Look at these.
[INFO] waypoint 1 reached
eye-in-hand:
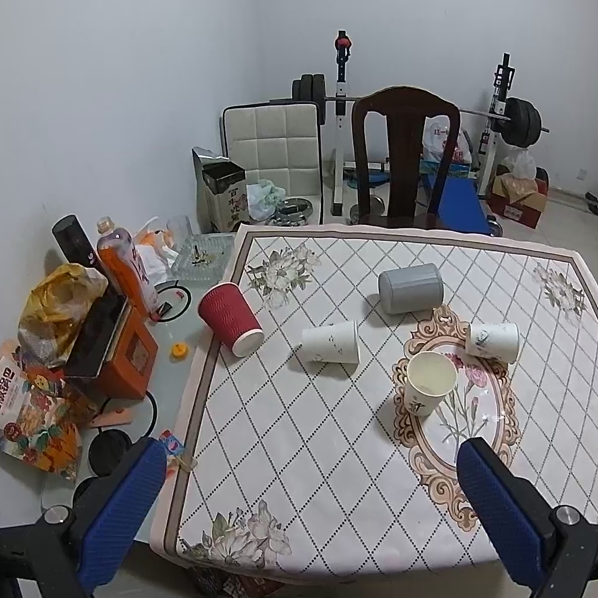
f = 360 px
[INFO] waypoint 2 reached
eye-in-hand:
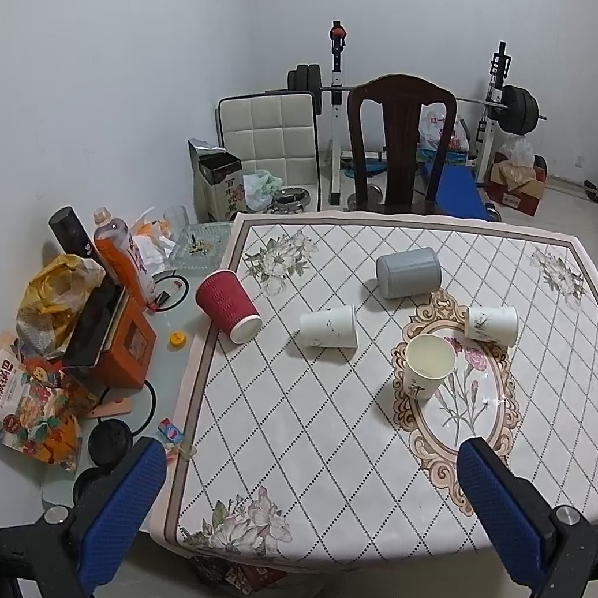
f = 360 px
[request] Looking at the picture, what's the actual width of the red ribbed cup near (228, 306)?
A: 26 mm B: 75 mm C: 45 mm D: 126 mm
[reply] B
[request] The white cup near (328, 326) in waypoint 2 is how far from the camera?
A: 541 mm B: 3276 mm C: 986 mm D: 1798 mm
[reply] A
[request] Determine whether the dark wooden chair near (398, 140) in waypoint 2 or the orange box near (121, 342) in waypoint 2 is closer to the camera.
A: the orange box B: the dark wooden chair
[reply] A
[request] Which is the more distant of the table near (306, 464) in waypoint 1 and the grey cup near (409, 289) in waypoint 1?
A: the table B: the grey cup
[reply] B
